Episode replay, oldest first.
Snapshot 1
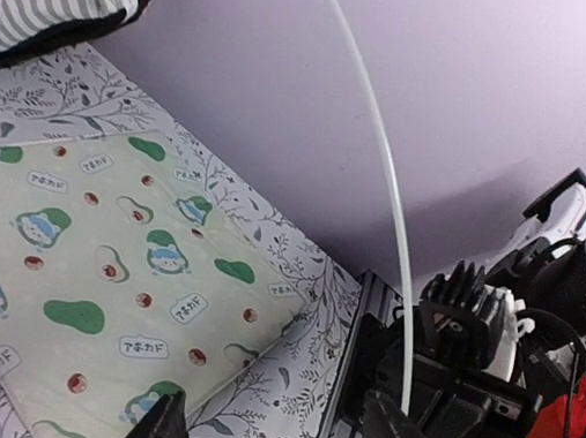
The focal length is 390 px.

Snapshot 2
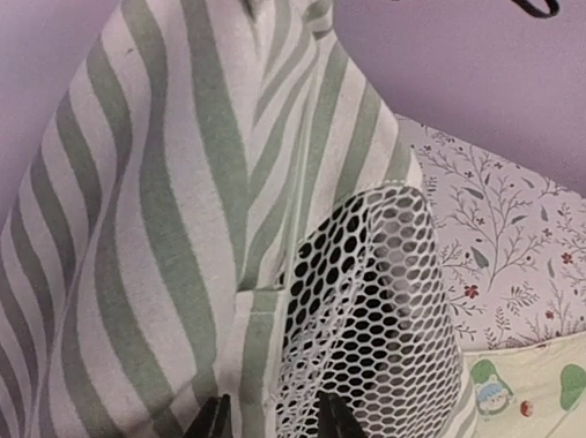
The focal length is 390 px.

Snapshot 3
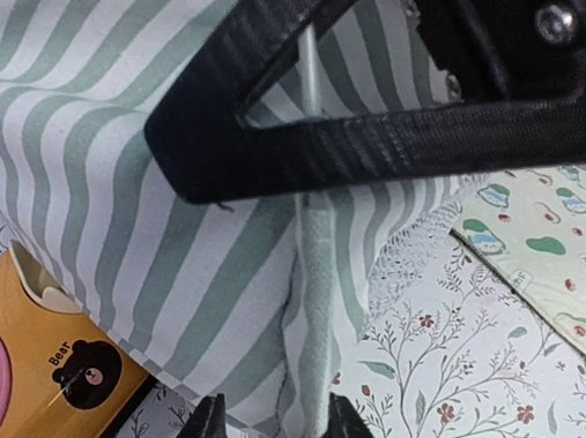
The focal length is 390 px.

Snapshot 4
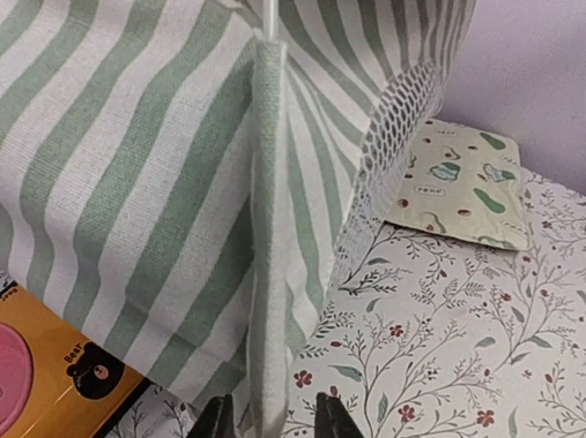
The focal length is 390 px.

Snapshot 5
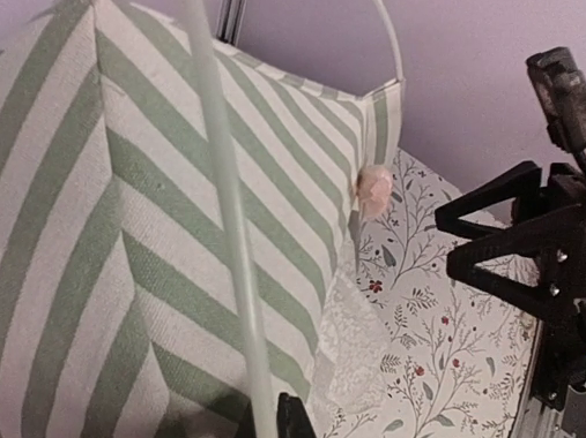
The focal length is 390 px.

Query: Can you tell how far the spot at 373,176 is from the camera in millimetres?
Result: 183 millimeters.
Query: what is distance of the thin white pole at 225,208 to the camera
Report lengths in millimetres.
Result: 101 millimeters.
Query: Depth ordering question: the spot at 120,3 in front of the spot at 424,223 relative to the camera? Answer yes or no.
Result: Yes.
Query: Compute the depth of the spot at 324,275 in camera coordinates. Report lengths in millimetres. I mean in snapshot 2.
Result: 139 millimeters.
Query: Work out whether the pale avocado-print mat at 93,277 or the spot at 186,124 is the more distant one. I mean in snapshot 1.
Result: The spot at 186,124.
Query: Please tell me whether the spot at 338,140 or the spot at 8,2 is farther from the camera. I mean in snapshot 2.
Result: The spot at 8,2.
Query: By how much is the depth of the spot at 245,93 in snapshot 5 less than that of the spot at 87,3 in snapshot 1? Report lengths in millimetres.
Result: 201 millimeters.
